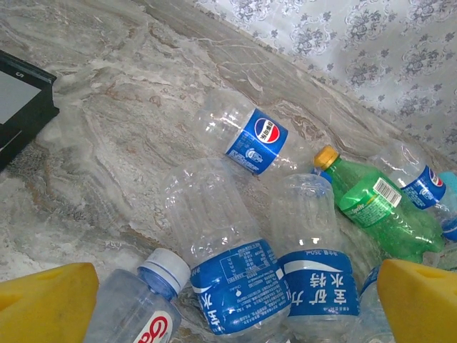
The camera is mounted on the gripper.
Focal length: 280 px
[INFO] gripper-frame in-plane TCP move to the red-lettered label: Left: 4.3 cm and down: 7.5 cm
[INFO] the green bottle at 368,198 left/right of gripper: Right
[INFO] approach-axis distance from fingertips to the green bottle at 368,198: 18.5 cm
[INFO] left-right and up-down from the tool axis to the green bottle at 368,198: Right: 14.0 cm and down: 7.9 cm
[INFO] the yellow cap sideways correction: Right: 10.2 cm
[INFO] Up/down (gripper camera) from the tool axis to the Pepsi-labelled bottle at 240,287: Down
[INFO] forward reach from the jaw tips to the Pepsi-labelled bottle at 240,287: 5.9 cm
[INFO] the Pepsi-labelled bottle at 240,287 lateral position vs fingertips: Right: 0.3 cm
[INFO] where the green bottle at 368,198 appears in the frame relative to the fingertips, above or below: Above
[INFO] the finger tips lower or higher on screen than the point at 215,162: Lower
